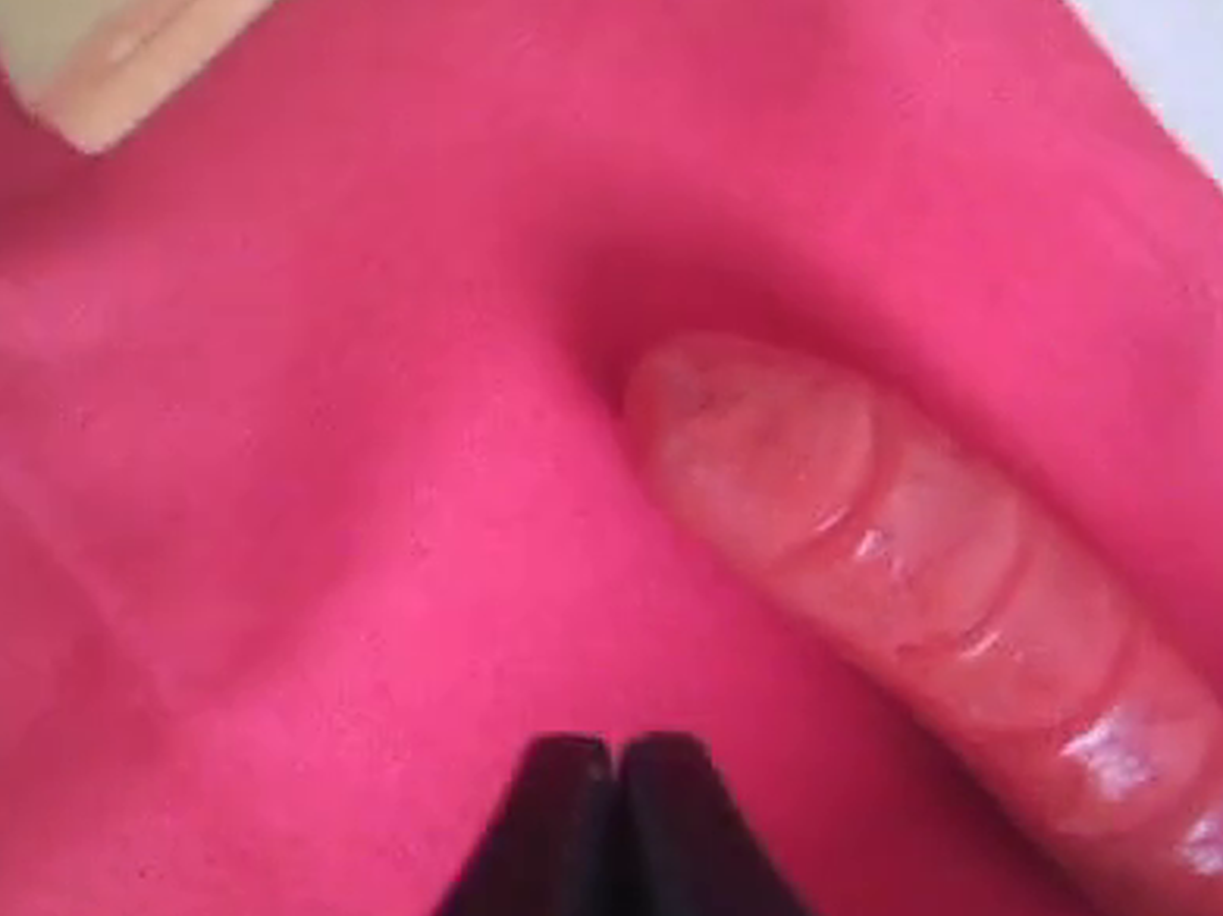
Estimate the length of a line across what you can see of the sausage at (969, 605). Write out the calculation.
True span ≈ 2.8 cm
Opposite edges: (890, 694), (1052, 514)
Span in pixels = √((1052 - 890)² + (694 - 514)²) = 242 px
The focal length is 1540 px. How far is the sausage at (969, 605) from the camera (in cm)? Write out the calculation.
Distance from the camera = focal length × true span / span in pixels = 1540 × 2.8 / 242 = 17.8 cm
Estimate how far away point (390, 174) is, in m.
0.19
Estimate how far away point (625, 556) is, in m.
0.19
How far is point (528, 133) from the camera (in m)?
0.19
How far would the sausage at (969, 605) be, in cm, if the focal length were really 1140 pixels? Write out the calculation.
Distance from the camera = focal length × true span / span in pixels = 1140 × 2.8 / 242 = 13.2 cm
